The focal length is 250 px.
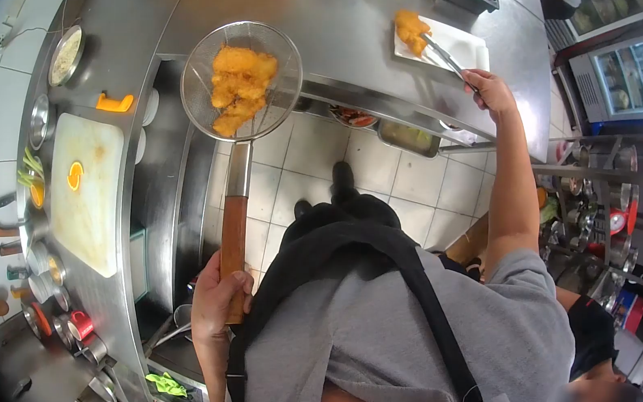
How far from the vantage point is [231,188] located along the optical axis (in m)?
0.39

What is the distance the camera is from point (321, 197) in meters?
1.34

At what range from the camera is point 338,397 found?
150mm

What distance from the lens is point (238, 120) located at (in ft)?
1.39

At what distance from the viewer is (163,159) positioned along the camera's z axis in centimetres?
79.8

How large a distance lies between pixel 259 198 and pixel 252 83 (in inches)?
38.42

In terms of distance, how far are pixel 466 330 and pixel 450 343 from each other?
0.02 m

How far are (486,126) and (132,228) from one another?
4.037 feet

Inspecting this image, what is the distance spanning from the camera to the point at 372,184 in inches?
52.13

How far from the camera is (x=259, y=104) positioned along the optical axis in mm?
428

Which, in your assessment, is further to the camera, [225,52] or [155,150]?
[155,150]

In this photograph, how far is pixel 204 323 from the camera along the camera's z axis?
0.980 ft

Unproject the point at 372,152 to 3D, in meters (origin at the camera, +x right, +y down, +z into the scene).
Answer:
(0.273, -0.261, 1.302)

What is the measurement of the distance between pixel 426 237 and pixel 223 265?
130.4 cm

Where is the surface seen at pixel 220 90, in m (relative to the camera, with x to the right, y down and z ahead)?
(-0.194, -0.206, 0.414)

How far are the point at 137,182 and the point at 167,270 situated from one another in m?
0.37

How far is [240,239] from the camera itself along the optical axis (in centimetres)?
36.3

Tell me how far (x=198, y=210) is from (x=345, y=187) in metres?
0.74

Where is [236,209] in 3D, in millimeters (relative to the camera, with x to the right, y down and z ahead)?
(-132, 14, 374)
